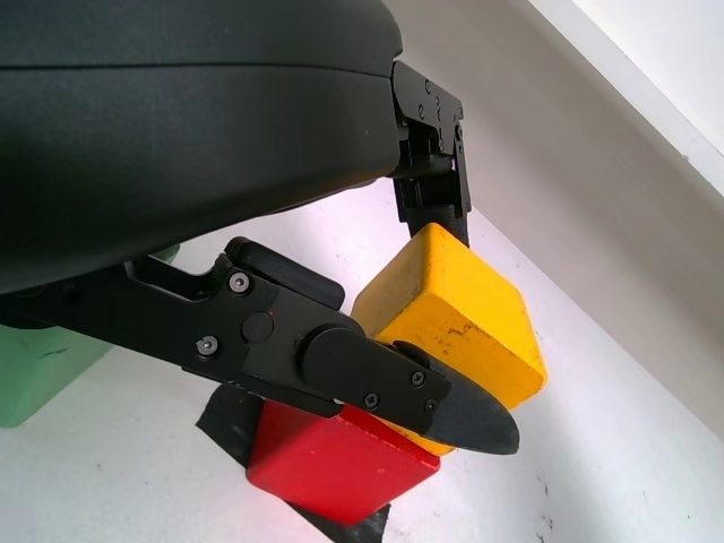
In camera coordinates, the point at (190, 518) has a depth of five inches.
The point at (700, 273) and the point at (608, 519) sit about eighteen inches from each other.
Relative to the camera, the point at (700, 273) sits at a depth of twenty-three inches.
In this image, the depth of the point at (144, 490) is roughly five inches.
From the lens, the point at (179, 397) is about six inches away.
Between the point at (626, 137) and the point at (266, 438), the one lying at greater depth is the point at (626, 137).
